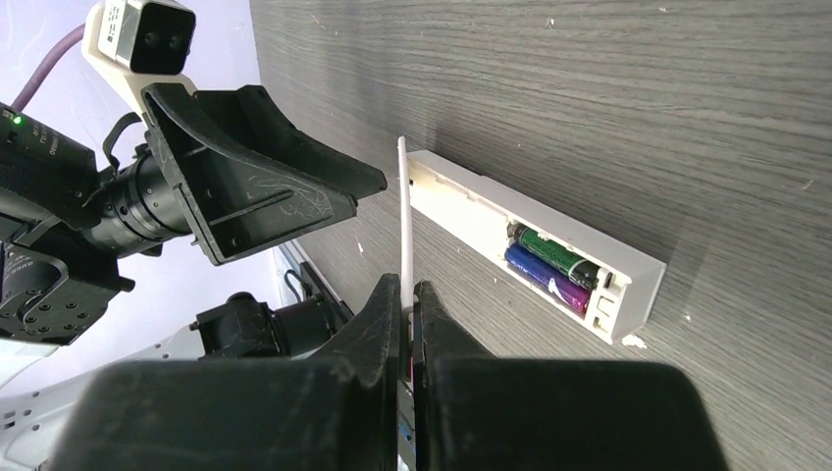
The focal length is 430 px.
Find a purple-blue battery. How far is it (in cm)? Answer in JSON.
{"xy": [524, 260], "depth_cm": 17.8}
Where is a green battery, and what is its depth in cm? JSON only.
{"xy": [570, 264], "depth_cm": 15.9}
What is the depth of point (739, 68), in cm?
11.8
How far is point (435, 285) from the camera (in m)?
0.301
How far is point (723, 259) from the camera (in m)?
0.134
